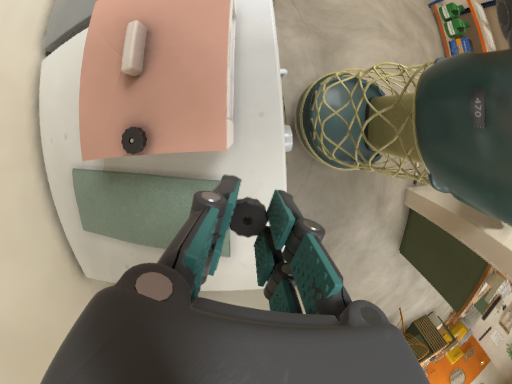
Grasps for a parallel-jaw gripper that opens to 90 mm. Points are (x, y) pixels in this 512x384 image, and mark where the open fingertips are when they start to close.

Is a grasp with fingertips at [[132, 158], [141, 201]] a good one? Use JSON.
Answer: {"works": false, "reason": "misses"}

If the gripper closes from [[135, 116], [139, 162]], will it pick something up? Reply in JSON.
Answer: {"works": true}

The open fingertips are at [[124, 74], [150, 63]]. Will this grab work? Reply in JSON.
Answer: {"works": true}

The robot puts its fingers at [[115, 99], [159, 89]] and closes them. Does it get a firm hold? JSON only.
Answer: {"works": false, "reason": "misses"}

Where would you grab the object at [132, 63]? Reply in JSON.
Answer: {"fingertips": [[117, 58], [161, 46]]}

